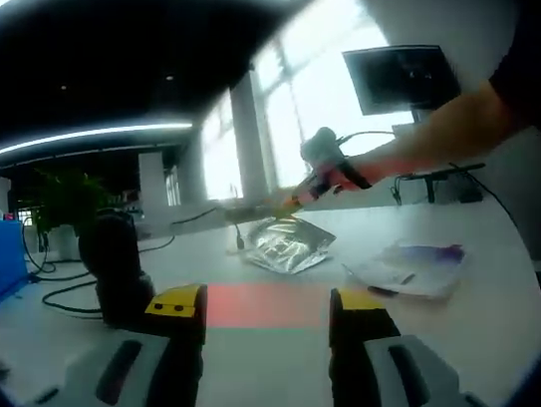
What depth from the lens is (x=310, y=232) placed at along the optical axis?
16.11 inches

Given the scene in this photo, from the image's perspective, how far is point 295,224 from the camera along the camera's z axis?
0.43 meters

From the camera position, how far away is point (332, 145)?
0.36 metres

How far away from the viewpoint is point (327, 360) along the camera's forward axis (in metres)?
0.14

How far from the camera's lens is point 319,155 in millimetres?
366

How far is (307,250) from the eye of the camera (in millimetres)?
389

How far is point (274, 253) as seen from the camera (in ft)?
1.32
